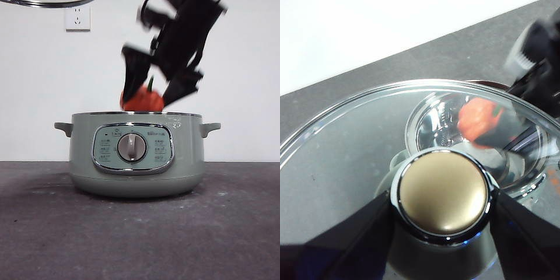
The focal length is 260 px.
[request] What's the length of the vector from the lid @ 427,175 to pixel 426,53? Use a full sentence.
[reply] The direct distance between the lid @ 427,175 and pixel 426,53 works out to 71.7 cm.
[request] Is it pixel 535,40 or the lid @ 427,175 that's closer to the camera? Use a full sentence.
[reply] The nearer to the camera, of pixel 535,40 and the lid @ 427,175, is the lid @ 427,175.
[request] Checking: how far is pixel 426,53 from my camera right now? Use a full sentence.
[reply] Along the camera's viewing axis, pixel 426,53 is 77.5 cm out.
[request] Is pixel 412,214 farther from the camera than pixel 282,22, or is it the other way around? Use a full sentence.
[reply] From the camera's viewpoint, the farther of pixel 412,214 and pixel 282,22 is pixel 282,22.
[request] In this picture, how far from the camera is pixel 348,117? Use a full sentence.
[reply] Relative to the camera, pixel 348,117 sits at a depth of 19.3 cm.
[request] Can you measure pixel 282,22 to pixel 380,223? Use a full sentence.
[reply] Pixel 380,223 lies at a distance from pixel 282,22 of about 64.6 cm.
[request] Q: distance between pixel 482,258 and pixel 348,117? Use a full sentence.
[reply] The real-world distance between pixel 482,258 and pixel 348,117 is approximately 13.0 cm.
